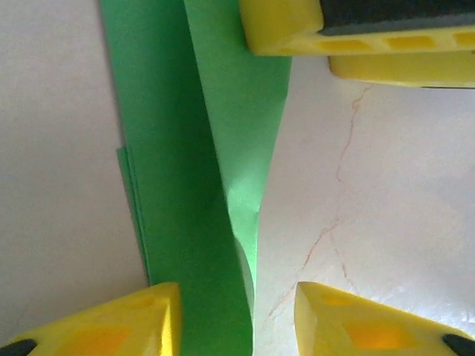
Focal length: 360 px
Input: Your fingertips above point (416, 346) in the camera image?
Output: Yes.
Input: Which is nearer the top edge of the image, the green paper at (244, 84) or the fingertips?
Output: The green paper at (244, 84) is nearer the top of the image than the fingertips.
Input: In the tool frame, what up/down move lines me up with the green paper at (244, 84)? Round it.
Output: Shift 5 cm up.
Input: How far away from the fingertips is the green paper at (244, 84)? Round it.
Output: 6 cm from the fingertips.
